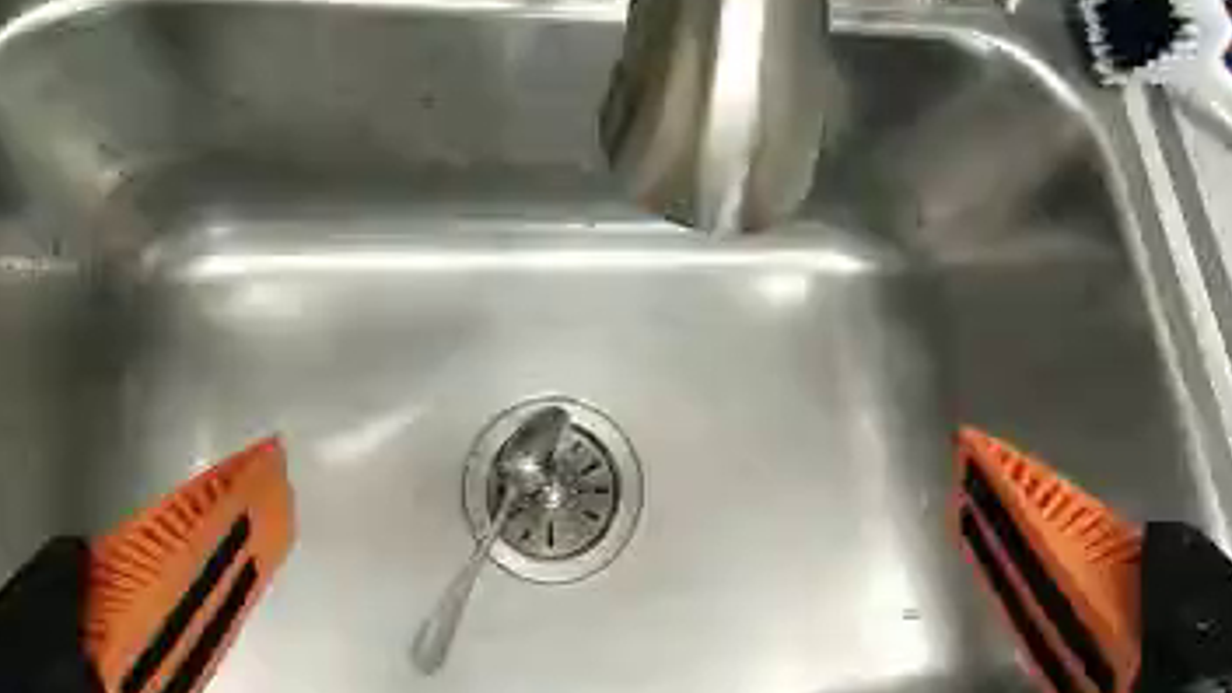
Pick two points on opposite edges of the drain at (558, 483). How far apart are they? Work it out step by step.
Actual size ≈ 10.8 cm
Edges: (490, 552), (614, 428)
Size in pixels = √((614 − 490)² + (552 − 428)²) = 175 px
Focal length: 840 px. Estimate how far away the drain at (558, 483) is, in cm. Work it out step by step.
Depth = focal length × actual size ÷ size in pixels = 840 × 10.8 ÷ 175 = 51.8 cm
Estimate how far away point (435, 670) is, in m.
0.48
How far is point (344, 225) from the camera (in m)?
0.53
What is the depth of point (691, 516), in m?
0.54
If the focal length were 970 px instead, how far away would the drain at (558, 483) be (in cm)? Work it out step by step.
Depth = focal length × actual size ÷ size in pixels = 970 × 10.8 ÷ 175 = 59.9 cm
